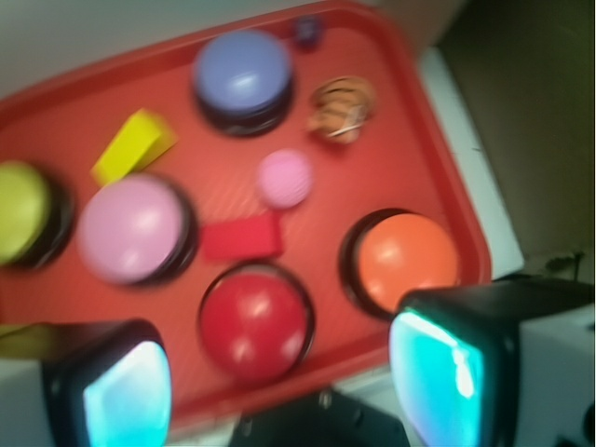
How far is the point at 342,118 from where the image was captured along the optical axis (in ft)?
0.81
